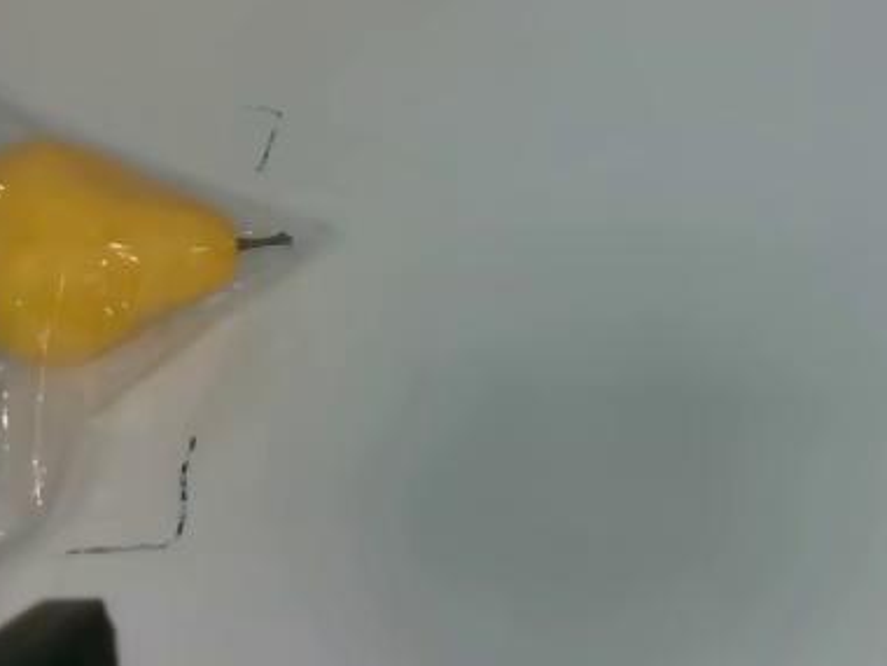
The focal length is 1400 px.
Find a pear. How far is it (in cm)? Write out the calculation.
Position in the image: (82, 248)
Endpoints: (59, 366), (142, 175)
Size in pixels = √((142 - 59)² + (366 - 175)²) = 208 px
True size ≈ 7.2 cm
Depth = focal length · true size / size in pixels = 1400 · 7.2 / 208 = 48.5 cm
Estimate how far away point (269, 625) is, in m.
0.43
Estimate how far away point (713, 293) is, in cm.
52.1
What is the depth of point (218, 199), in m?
0.56
